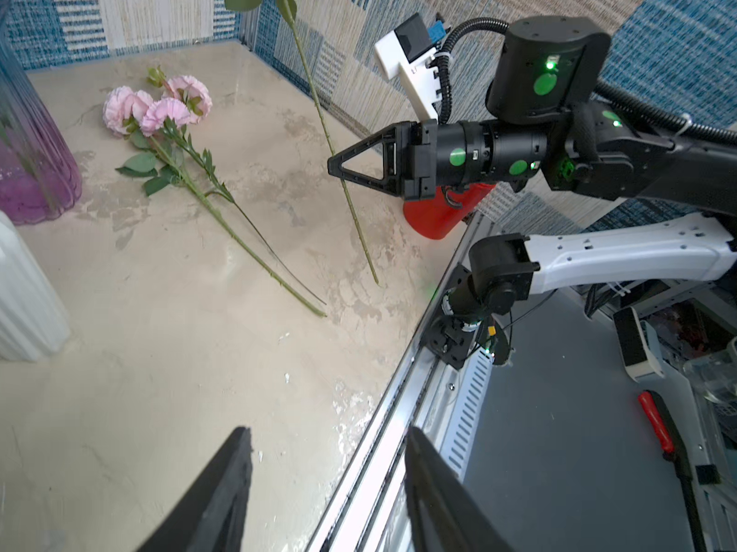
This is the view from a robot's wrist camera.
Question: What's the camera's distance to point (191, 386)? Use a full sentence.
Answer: Point (191, 386) has a depth from the camera of 31.2 cm.

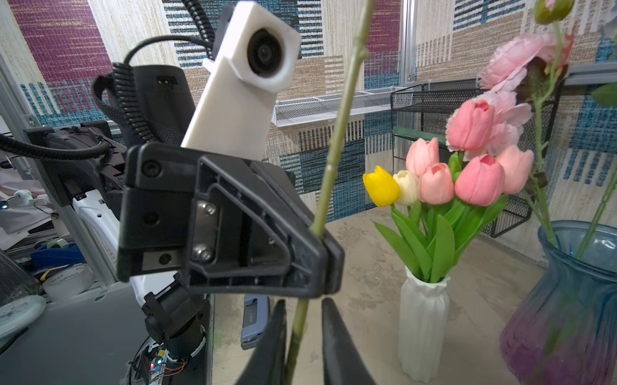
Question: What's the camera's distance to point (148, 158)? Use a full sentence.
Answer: Point (148, 158) has a depth from the camera of 10.8 cm.

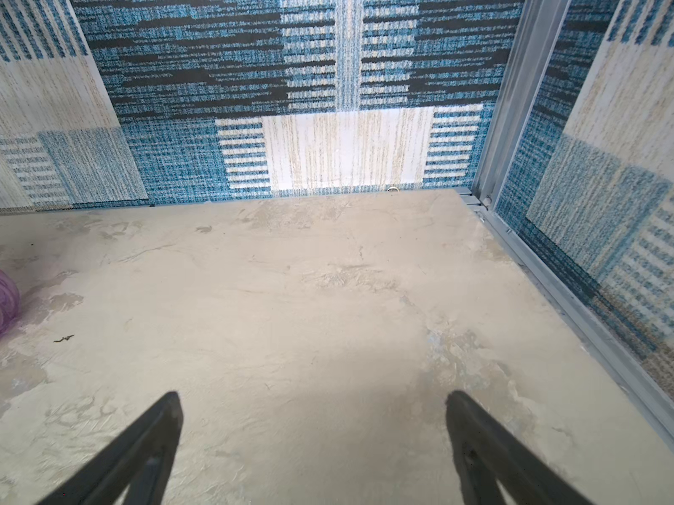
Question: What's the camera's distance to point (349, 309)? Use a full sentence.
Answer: Point (349, 309) has a depth from the camera of 28.7 cm.

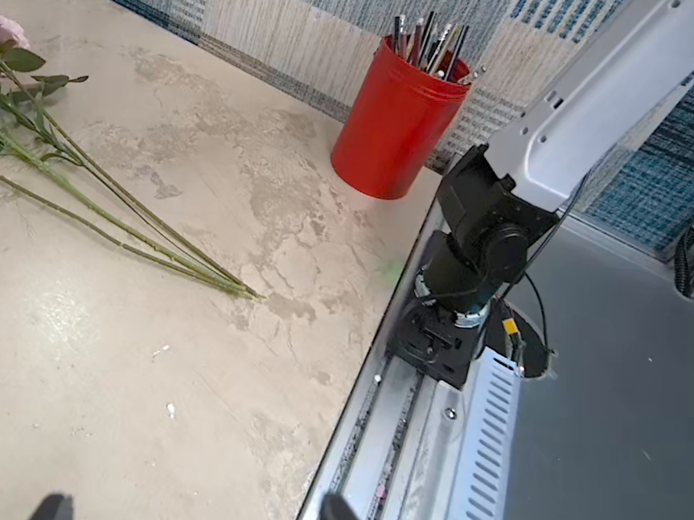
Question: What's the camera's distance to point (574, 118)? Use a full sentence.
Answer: Point (574, 118) has a depth from the camera of 44.7 cm.

